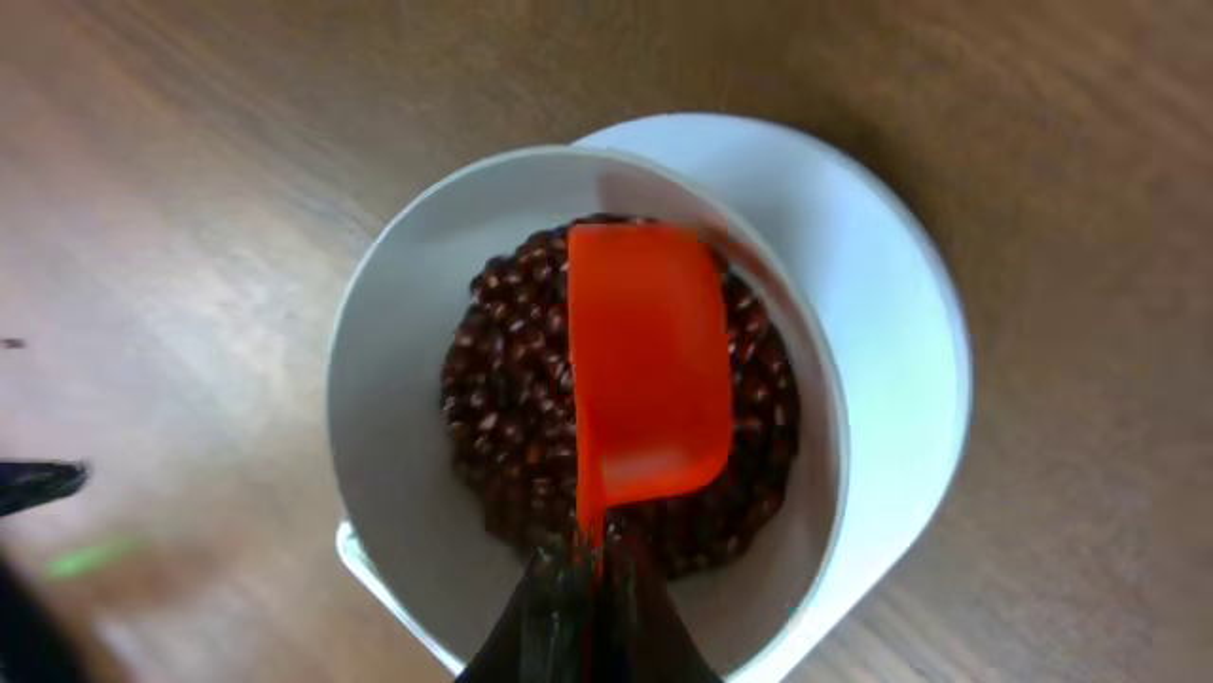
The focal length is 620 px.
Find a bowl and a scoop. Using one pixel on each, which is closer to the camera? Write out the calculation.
Bowl: pixel (448, 570), depth ≈ 15.7 cm
Scoop: pixel (647, 302), depth ≈ 12.2 cm
Compare the depths: 12.2 < 15.7
Closer to the camera: scoop
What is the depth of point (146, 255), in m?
0.297
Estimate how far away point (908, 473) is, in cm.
14.5
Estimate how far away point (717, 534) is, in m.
0.148
